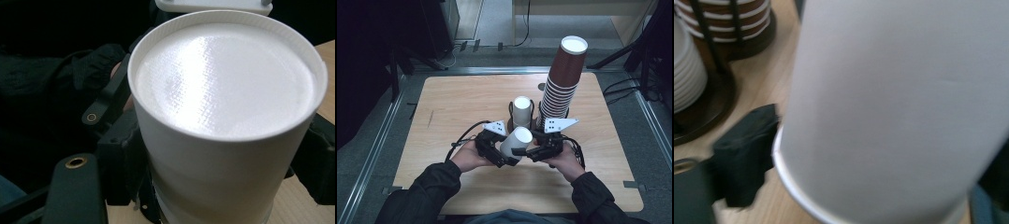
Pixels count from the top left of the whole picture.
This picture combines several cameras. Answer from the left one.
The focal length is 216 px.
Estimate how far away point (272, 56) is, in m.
0.075
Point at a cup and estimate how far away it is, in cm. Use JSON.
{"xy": [227, 81], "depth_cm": 6.9}
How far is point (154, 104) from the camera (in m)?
0.064
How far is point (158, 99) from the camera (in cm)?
6.5
